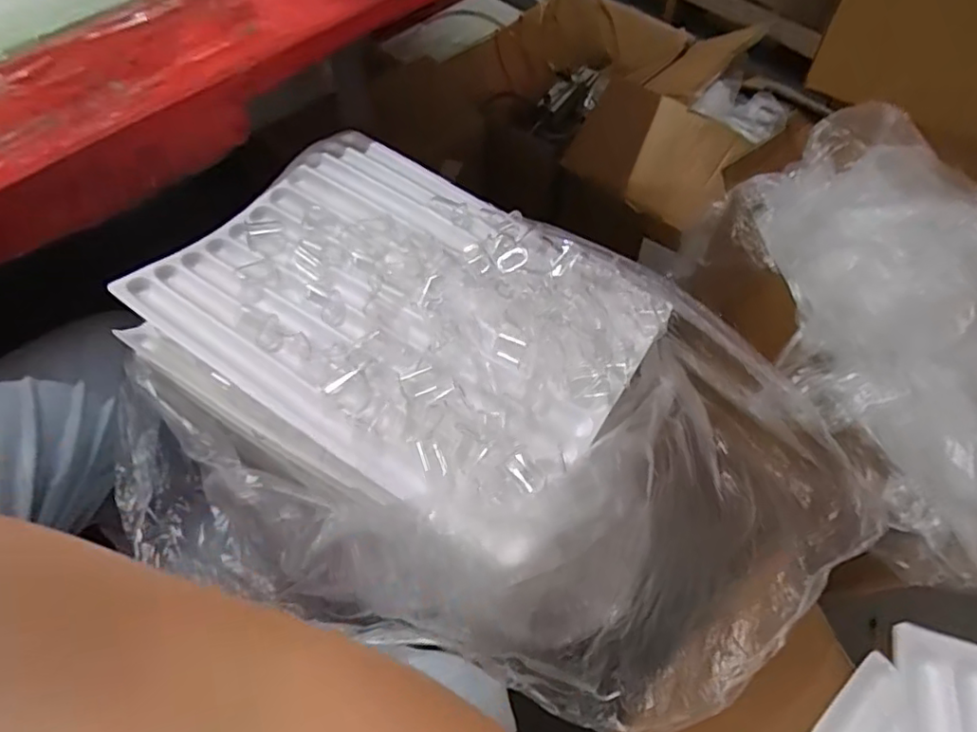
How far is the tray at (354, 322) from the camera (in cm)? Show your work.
Opposite edges: (148, 264), (575, 463)
Physical size ≈ 40.7 cm
Apparent size = √((575 - 148)² + (463 - 264)²) = 471 px
Focal length ≈ 620 px
Depth = focal length · physical size / apparent size = 620 · 40.7 / 471 = 53.6 cm
